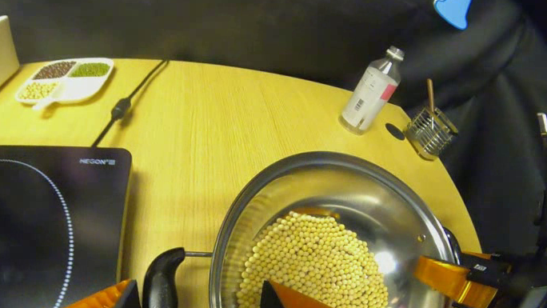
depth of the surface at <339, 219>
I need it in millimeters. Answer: 277
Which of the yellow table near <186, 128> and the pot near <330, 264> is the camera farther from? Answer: yellow table
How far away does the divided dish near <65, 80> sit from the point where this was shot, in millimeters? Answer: 299
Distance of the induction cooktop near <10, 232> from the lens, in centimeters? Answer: 10.5
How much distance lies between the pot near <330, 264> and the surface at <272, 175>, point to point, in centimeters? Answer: 12.8
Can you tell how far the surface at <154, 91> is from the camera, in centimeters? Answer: 36.0
